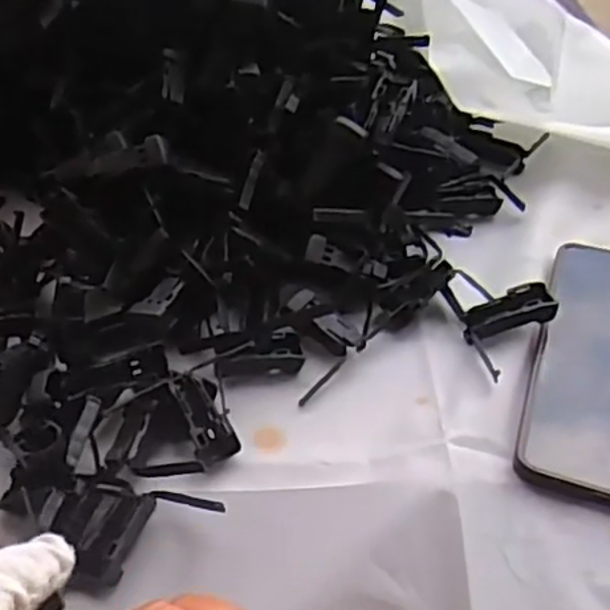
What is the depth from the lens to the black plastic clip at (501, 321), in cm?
41.2
